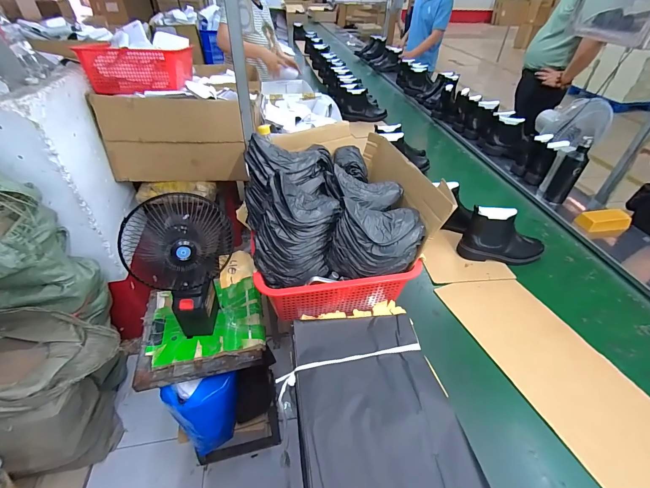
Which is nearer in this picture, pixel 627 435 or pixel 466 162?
pixel 627 435

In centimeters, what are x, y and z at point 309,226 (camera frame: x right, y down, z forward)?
(-3.1, -3.6, 63.7)

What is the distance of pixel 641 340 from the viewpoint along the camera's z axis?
2.568 feet

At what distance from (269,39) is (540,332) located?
2.12 meters

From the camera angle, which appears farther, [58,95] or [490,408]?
[58,95]

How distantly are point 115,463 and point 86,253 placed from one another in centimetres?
79.8

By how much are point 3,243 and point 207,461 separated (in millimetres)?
979

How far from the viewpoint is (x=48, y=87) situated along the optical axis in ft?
3.25

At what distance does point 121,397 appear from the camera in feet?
4.42

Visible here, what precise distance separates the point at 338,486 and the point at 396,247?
0.41 meters

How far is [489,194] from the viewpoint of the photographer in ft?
4.82

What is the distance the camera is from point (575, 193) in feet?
4.41

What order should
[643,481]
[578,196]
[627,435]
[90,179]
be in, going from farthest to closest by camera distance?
[578,196]
[90,179]
[627,435]
[643,481]

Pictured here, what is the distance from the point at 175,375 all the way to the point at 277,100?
1.44 m

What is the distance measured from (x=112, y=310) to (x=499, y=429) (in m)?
1.47

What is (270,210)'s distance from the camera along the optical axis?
0.62 meters

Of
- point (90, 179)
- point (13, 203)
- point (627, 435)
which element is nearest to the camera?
point (627, 435)

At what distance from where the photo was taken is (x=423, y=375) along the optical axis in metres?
0.57

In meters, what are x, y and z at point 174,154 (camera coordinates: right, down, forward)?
(-0.626, -0.372, 1.311)

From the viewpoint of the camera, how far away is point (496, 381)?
2.228ft

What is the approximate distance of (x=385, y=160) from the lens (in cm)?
87.9

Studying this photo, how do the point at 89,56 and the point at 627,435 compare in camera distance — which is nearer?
the point at 627,435

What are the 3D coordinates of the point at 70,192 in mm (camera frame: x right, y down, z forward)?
(-852, -173, 1053)
